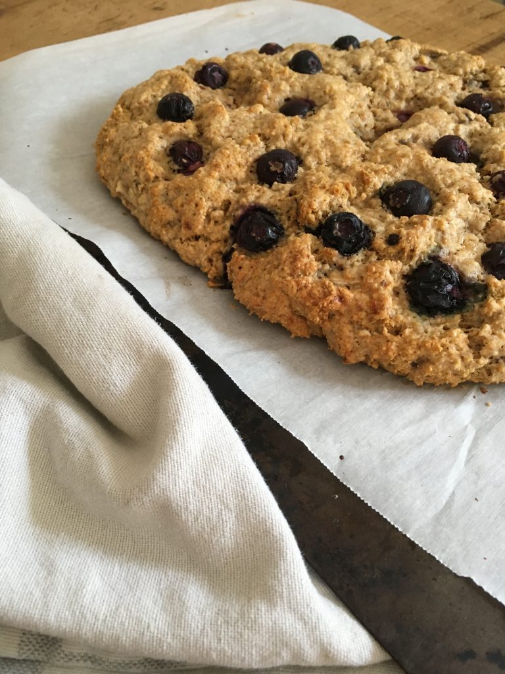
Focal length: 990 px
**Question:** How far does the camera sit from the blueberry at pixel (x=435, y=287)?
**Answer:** From the viewpoint of this photo, the blueberry at pixel (x=435, y=287) is 25.4 cm away.

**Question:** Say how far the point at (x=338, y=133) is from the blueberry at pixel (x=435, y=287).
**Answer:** As the crow flies, the point at (x=338, y=133) to the blueberry at pixel (x=435, y=287) is 6.6 cm.

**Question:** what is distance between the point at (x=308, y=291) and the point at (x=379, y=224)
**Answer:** Between the point at (x=308, y=291) and the point at (x=379, y=224), the distance is 2.9 cm.

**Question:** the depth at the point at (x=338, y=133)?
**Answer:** The camera sees the point at (x=338, y=133) at a depth of 29.4 cm.

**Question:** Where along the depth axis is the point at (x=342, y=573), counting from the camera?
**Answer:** In this image, the depth of the point at (x=342, y=573) is roughly 23.1 cm.

